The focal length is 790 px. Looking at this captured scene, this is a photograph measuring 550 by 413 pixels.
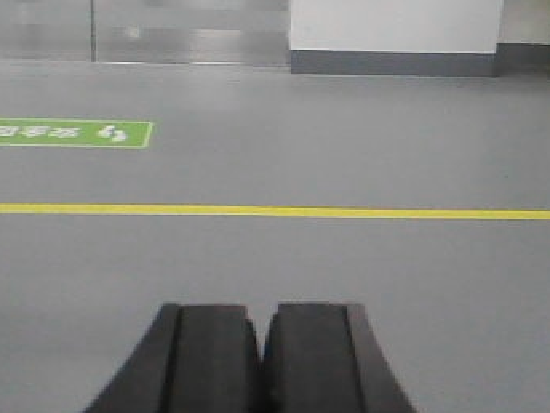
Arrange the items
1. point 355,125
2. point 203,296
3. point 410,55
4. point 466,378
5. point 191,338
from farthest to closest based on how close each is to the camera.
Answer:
point 410,55, point 355,125, point 203,296, point 466,378, point 191,338

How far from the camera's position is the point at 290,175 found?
243.6cm

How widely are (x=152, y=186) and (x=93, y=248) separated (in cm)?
39.4

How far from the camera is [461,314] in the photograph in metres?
1.797

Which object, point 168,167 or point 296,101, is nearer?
point 168,167

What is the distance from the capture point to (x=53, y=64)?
3398 mm

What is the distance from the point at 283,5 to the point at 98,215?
1618 mm

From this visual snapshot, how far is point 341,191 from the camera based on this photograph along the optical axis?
7.728ft

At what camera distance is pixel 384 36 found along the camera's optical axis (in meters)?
3.444

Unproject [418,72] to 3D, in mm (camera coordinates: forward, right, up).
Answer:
(3520, 639, 597)

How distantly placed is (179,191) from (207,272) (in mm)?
470

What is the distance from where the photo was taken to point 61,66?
11.082 feet

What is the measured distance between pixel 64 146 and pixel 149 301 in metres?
0.990

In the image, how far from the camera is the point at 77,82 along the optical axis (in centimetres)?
319.3

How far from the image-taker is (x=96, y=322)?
5.517 ft

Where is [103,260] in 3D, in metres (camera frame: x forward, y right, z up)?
(1.913, -0.414, -0.128)

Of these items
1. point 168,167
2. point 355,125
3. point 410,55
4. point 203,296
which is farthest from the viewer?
point 410,55

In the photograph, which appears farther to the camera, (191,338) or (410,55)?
(410,55)

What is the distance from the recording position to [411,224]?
217.9cm

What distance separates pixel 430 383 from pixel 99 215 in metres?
0.998

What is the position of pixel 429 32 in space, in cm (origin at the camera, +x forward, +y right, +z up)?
(345.3, 67.9, 76.3)

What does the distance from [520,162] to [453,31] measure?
1032 mm

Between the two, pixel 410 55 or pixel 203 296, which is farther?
pixel 410 55
